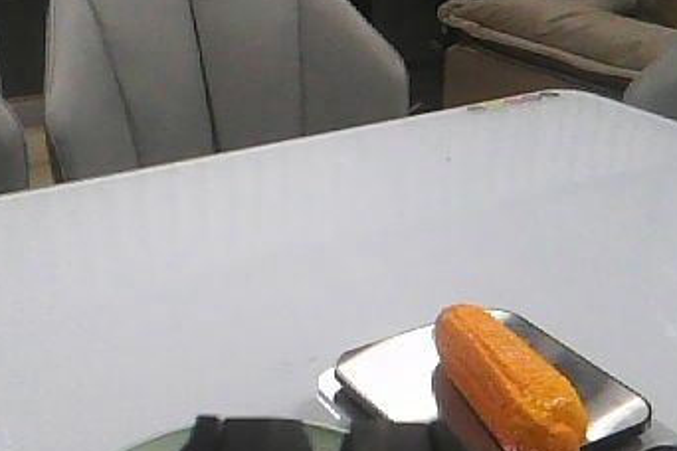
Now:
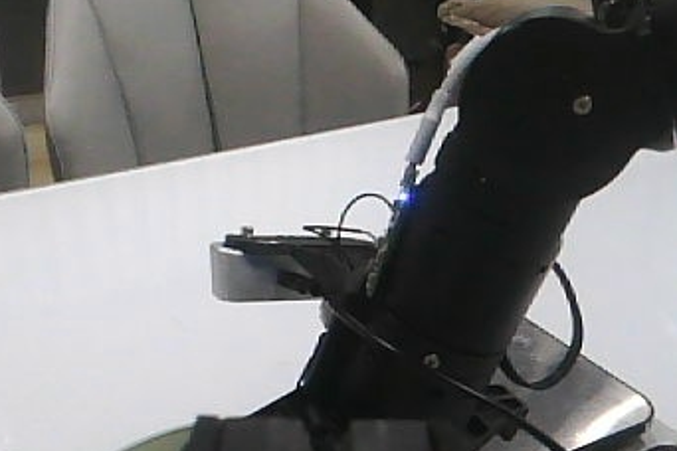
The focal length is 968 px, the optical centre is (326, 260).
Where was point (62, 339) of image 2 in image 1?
[62, 340]
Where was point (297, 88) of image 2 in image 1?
[297, 89]
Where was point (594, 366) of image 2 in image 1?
[593, 368]
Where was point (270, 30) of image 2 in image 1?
[270, 31]
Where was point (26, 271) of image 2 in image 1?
[27, 273]
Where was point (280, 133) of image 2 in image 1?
[280, 134]
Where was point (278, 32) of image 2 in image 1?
[278, 33]
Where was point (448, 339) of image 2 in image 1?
moved
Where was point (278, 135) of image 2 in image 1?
[278, 136]
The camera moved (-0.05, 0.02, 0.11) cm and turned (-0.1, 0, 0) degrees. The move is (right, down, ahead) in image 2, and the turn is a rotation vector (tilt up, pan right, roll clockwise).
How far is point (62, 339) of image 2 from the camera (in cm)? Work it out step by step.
Match in image 1: (62, 340)
Lens distortion: small
Without the rotation = (62, 340) rotated by (0.1, 0, 0) degrees = (62, 338)
Shift in y = 338 - 339 = -1 px, too small to triangulate
Depth ≈ 67.1 cm
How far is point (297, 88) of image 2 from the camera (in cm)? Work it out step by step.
Match in image 1: (297, 89)
Lens distortion: small
Without the rotation = (297, 89) rotated by (0.1, 0, 0) degrees = (297, 87)
Shift in y = 87 - 88 = -1 px, too small to triangulate
Depth ≈ 131.6 cm
